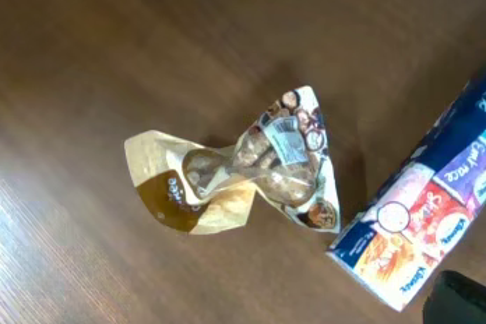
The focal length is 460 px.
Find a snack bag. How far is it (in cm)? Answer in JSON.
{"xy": [196, 182], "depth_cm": 44.2}
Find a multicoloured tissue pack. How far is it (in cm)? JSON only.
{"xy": [408, 229], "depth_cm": 39.7}
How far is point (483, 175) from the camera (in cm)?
39.9
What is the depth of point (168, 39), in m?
0.530
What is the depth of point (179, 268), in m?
0.474
